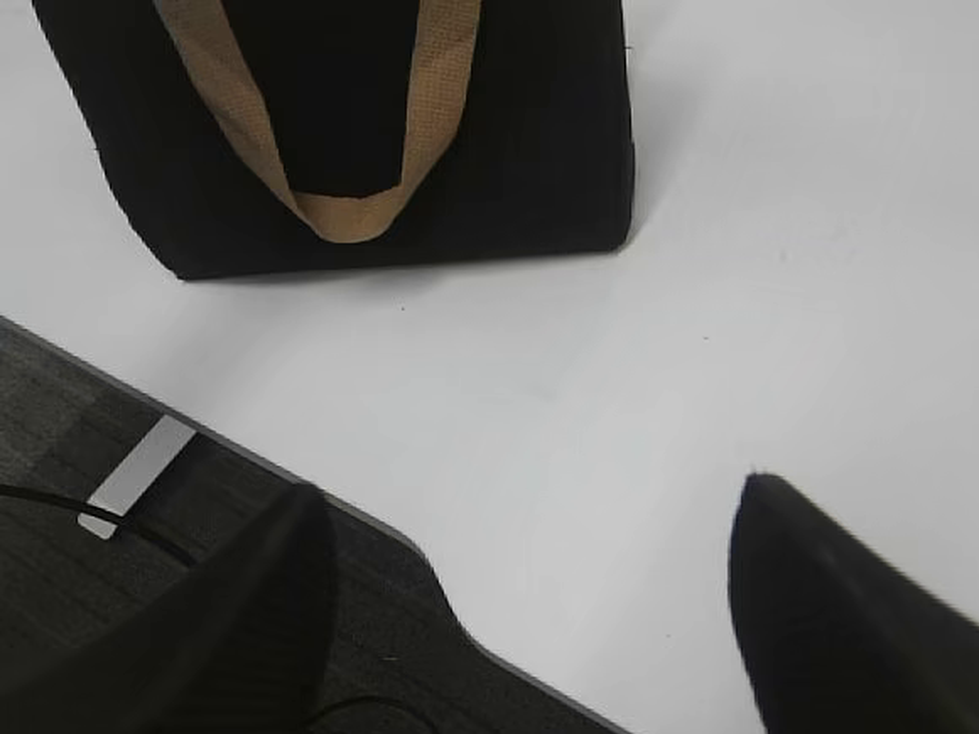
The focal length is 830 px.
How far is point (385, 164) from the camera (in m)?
0.370
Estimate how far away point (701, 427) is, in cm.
36.2
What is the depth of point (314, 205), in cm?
37.3
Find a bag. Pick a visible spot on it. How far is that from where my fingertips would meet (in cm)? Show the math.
Where the fingertips would meet: pixel (535, 547), depth ≈ 12.1 cm
Bag: pixel (507, 152), depth ≈ 35.8 cm
Forward = object depth - fingertip depth = 35.8 - 12.1 = 23.7 cm
Right of the fingertips ≈ -1.5 cm
Down from the fingertips ≈ -12.1 cm
Straight-line distance = sqrt(forward^2 + right^2 + down^2) = sqrt(23.7^2 + (-1.5)^2 + (-12.1)^2) = 26.7 cm
